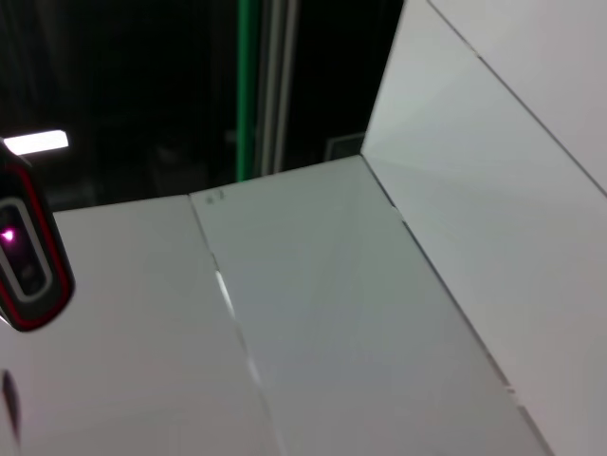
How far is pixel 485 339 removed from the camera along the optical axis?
3.479 ft

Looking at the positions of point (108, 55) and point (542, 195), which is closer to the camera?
point (542, 195)

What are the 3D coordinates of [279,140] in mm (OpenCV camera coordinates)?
(-163, -482, 3088)

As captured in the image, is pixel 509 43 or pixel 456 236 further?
pixel 456 236

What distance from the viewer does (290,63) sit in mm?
2662

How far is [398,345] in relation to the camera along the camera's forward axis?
105.4 centimetres

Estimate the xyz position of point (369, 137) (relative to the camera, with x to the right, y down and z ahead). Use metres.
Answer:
(0.135, -0.208, 1.295)

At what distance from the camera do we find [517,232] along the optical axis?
910mm

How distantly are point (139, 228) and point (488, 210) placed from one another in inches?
26.26

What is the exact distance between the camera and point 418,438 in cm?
95.6

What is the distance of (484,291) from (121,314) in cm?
64.5

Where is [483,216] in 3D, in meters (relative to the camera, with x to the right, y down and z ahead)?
(0.295, -0.023, 0.977)

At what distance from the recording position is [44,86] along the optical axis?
9.902 ft

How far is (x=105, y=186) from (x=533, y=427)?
10.065 ft

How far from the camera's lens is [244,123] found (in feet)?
9.916

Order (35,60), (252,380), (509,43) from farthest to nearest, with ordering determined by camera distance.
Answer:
(35,60), (252,380), (509,43)

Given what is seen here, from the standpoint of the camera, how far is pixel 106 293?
1048 mm

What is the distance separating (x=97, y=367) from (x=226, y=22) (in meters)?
2.428

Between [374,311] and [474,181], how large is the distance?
0.306m

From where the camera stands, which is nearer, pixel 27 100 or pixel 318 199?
pixel 318 199

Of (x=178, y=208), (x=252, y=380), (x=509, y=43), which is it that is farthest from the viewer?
(x=178, y=208)

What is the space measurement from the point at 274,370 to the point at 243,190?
42.1 centimetres

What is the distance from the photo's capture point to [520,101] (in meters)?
0.831
